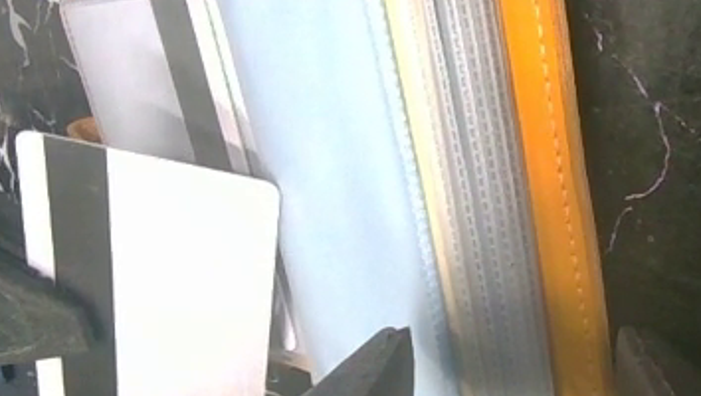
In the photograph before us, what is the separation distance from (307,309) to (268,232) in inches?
0.75

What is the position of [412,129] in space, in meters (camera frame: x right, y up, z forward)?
(0.010, 0.011, 0.140)

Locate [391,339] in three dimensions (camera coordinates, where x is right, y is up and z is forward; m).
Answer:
(0.007, -0.023, 0.138)

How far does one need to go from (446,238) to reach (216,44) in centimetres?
7.4

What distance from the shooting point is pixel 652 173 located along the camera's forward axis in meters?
0.131

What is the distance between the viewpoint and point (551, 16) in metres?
0.130

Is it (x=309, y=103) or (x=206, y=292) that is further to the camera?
(x=206, y=292)

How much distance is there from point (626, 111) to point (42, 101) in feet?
0.696

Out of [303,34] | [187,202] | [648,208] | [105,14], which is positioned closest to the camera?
[648,208]

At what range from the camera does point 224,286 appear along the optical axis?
0.653ft

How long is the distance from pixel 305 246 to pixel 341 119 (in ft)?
0.123

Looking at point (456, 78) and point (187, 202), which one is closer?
point (456, 78)

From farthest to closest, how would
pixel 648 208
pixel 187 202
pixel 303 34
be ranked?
pixel 187 202 > pixel 303 34 > pixel 648 208

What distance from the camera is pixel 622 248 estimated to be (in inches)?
5.51

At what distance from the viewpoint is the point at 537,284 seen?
0.476 feet

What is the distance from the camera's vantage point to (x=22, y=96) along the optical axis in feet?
0.992

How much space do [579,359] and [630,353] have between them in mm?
24

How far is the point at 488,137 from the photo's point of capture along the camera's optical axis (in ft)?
0.451

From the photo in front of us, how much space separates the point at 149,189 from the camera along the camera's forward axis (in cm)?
19.0

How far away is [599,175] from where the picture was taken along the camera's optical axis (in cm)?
13.9

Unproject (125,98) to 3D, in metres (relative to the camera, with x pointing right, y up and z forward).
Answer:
(-0.052, 0.024, 0.220)

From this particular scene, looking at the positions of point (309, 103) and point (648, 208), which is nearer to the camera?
point (648, 208)

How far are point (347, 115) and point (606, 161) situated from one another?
46 millimetres
